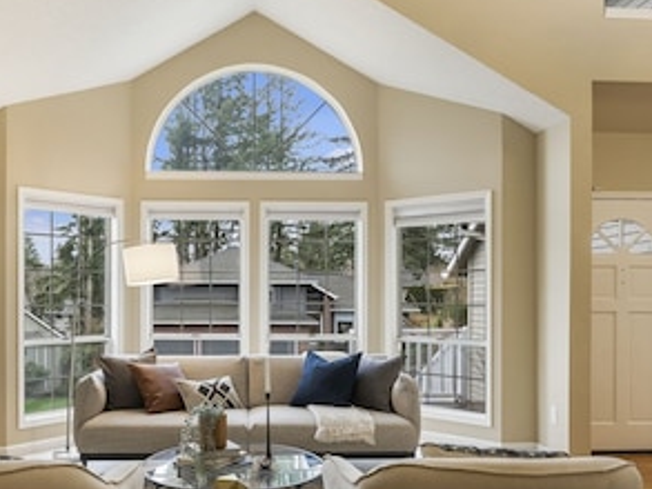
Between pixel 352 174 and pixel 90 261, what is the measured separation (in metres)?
2.23

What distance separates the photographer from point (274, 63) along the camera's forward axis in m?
5.77

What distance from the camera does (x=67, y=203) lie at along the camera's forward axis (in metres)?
5.15

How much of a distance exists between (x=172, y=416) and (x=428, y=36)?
9.35 feet

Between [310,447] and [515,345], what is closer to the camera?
[310,447]

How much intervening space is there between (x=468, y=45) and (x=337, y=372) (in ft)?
7.31

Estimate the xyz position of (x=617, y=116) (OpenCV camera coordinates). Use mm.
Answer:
(2026, -880, 5181)

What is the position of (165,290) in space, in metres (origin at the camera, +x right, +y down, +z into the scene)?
(-1.32, 0.38, 5.56)

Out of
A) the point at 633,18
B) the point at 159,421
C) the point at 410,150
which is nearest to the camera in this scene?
the point at 159,421

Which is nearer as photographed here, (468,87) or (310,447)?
(310,447)

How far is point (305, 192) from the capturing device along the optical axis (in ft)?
18.7

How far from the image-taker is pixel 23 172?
15.9ft

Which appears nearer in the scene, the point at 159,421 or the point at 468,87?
the point at 159,421

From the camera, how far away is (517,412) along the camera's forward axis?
505 centimetres

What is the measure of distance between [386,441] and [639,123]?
2988 millimetres

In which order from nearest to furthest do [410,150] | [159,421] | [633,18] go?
1. [159,421]
2. [633,18]
3. [410,150]

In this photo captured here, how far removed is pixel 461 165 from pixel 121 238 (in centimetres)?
269

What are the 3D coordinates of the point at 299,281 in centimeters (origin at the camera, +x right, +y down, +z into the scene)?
(-24, 31, 571)

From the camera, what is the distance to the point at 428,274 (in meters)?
5.56

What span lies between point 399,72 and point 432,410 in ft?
8.51

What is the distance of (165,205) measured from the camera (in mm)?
5525

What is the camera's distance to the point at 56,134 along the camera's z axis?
16.6 feet

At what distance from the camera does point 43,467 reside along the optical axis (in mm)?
1607
